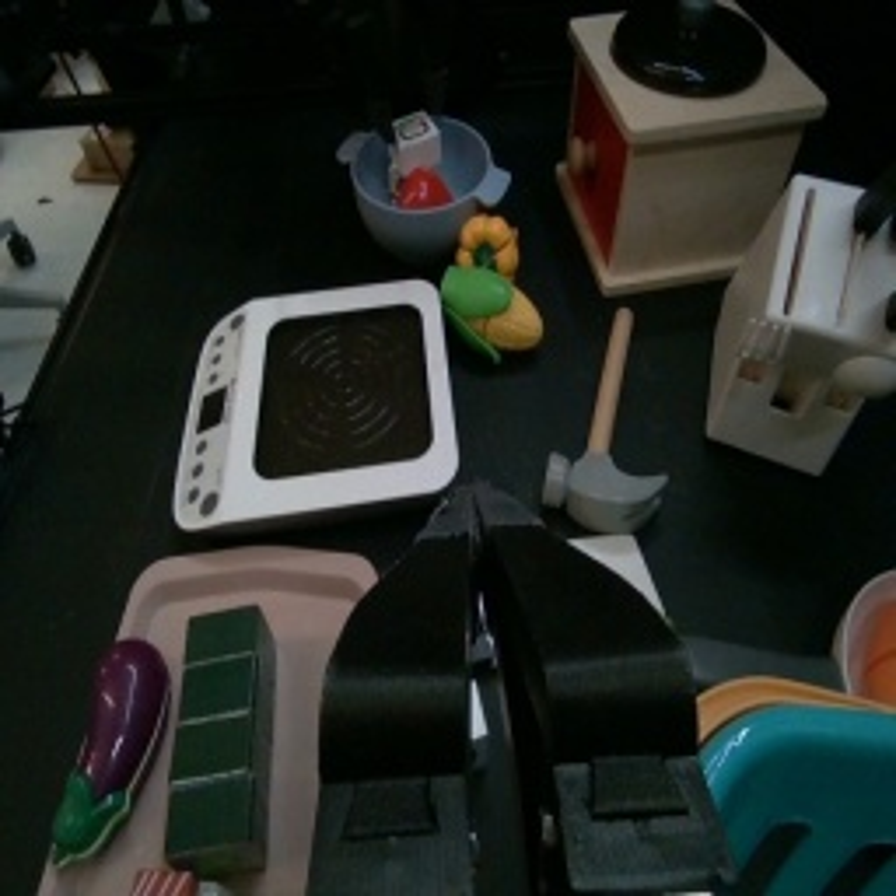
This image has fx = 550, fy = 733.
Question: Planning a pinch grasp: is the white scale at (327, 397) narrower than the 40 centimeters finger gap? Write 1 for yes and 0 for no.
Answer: 1

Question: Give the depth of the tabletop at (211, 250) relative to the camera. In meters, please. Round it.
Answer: 0.50 meters

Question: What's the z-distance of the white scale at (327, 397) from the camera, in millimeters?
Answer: 369 millimeters

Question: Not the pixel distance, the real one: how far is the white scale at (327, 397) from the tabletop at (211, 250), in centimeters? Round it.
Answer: 22 centimeters

